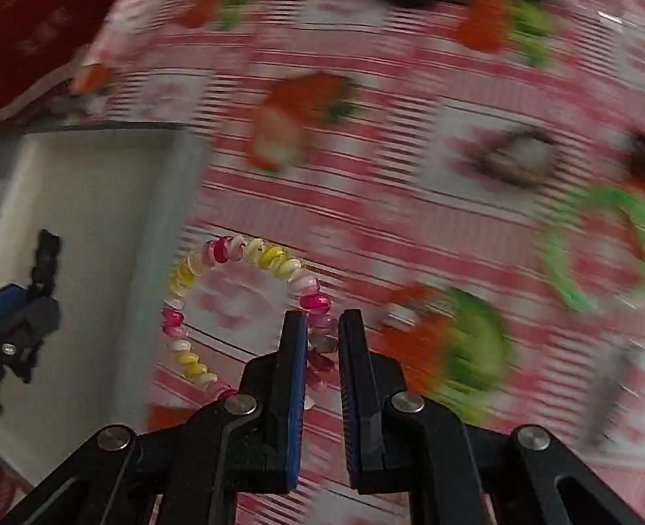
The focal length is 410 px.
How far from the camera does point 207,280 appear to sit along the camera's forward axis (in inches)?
10.21

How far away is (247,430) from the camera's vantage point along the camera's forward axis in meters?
0.07

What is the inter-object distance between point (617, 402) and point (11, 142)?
70.71 inches

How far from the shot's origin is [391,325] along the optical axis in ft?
0.74

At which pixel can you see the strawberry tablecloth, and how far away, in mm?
(464, 99), 243 mm

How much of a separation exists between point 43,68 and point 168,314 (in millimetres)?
1285

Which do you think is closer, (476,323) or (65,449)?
(476,323)

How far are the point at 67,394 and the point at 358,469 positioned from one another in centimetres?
29.0

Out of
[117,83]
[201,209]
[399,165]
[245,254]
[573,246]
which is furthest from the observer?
[117,83]

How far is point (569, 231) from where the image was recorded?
0.21 meters

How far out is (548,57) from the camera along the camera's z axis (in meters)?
0.23

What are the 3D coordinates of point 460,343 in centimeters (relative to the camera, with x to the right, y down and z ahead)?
(7.5, 4.5, 21.3)

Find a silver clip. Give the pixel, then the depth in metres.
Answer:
(615,387), 0.182 metres

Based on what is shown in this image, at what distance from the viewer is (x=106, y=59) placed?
0.35m

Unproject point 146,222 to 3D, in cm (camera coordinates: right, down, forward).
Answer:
(-12.7, -2.7, 27.7)

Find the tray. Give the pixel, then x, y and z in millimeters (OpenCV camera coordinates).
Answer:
(89, 193), at (-194, -54, 301)

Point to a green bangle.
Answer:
(608, 250)

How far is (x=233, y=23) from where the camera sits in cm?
31.2

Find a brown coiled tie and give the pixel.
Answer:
(518, 159)

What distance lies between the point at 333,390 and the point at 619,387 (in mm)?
167

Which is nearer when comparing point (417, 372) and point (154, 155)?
point (417, 372)

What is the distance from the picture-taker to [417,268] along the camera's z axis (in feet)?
0.75
